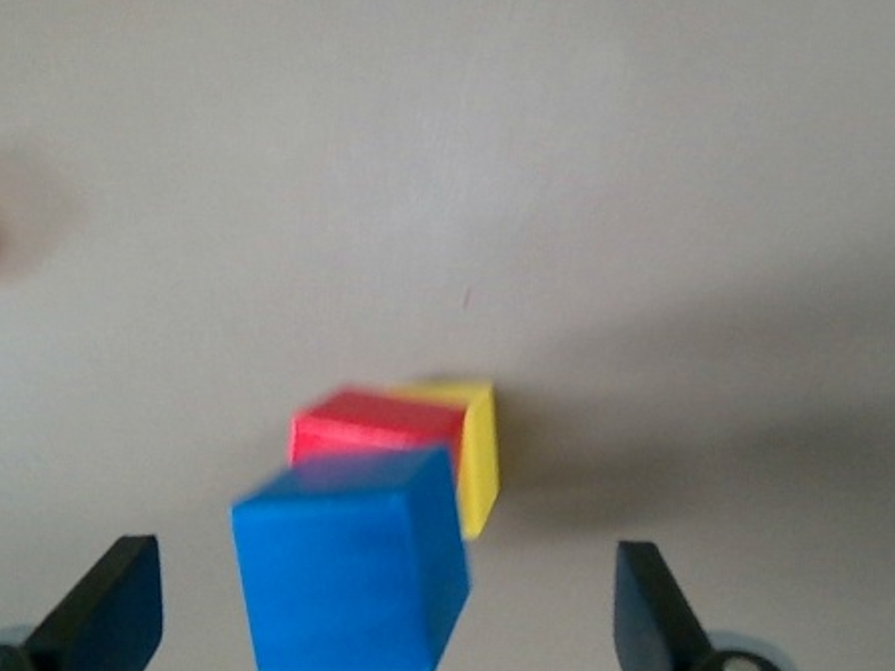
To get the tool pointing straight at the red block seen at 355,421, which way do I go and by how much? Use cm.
1.9 to the left and 0.1 up

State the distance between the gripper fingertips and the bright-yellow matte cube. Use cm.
14.8

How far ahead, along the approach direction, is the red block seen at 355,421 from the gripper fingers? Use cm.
9.7

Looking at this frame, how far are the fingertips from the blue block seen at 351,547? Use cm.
4.1

